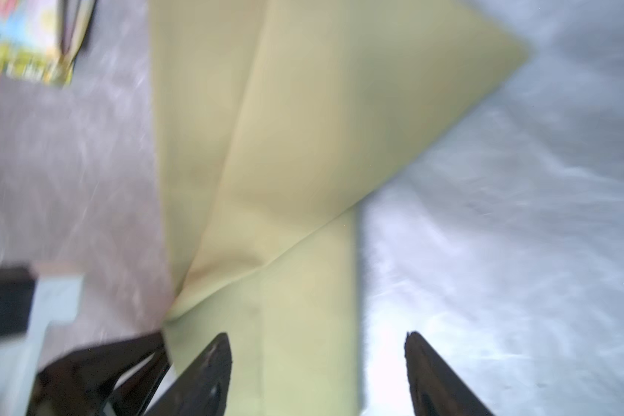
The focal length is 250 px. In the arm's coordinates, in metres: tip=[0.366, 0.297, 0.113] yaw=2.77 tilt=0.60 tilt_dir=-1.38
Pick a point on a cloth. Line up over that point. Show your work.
Cloth: at (309, 84)
Going straight down, the gripper lands at: (365, 281)
Offset right in the picture: about -0.044 m
Offset up in the picture: about 0.145 m
Picture right, in the arm's axes = (cos(yaw), sin(yaw)) = (cos(2.77), sin(2.77)) = (-0.932, 0.363)
Picture up, in the arm's axes = (-sin(yaw), cos(yaw)) = (-0.363, -0.932)
Move = offset right * picture right + offset up * picture up = -0.044 * (-0.932, 0.363) + 0.145 * (-0.363, -0.932) = (-0.012, -0.151) m
New position = tip + move = (0.366, 0.297) + (-0.012, -0.151) = (0.354, 0.146) m
Length of the move = sqrt((-0.012)^2 + (-0.151)^2) = 0.151 m
Lined up already (within 0.02 m)? 0.151 >= 0.02, so no
